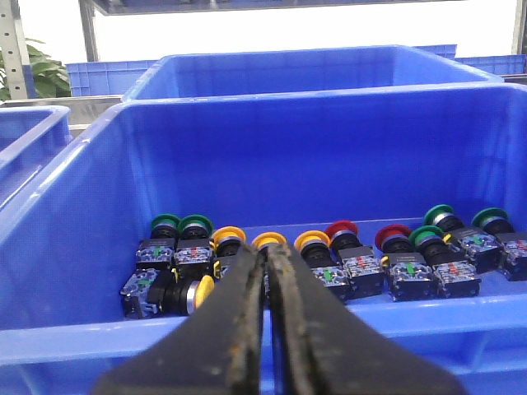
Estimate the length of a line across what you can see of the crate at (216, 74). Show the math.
Actual size ≈ 42.5 cm
Edge pixels: (140, 78), (455, 62)
Apparent size = √((455 - 140)² + (78 - 62)²) = 315 px
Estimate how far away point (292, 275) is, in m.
0.092
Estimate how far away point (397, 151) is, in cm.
45.1
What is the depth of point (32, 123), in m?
0.412
